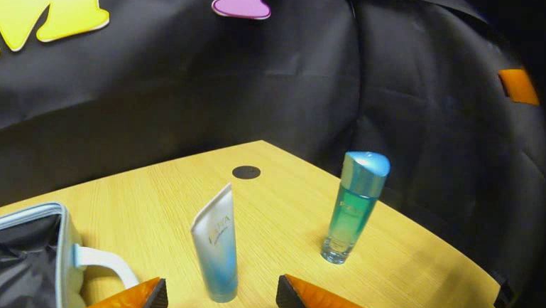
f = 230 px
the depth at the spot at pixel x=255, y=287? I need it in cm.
18.8 centimetres from the camera.
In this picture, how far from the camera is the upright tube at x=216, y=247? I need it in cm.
I'd say 12.7 centimetres.
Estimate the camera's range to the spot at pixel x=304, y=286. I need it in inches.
That's 4.5 inches.
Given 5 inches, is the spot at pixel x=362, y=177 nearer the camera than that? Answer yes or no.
no
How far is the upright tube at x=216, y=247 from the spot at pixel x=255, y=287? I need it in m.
It comes to 0.104 metres.
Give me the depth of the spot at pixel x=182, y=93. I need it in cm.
It's roughly 41.6 centimetres from the lens.
